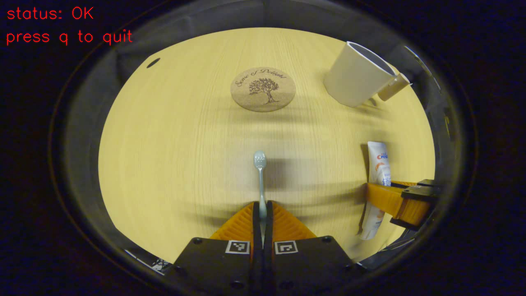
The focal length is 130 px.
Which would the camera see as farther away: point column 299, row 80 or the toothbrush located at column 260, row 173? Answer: Point column 299, row 80
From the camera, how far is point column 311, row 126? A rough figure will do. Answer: 0.16 m
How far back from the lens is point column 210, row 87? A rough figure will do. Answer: 0.17 m
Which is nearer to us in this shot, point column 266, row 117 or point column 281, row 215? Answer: Point column 281, row 215
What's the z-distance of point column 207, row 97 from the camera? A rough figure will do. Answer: 0.17 m
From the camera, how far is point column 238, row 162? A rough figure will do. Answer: 0.15 m
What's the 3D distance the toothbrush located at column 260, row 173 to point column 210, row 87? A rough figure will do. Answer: 0.16 m
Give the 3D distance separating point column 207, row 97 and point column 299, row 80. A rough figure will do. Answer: 0.14 m
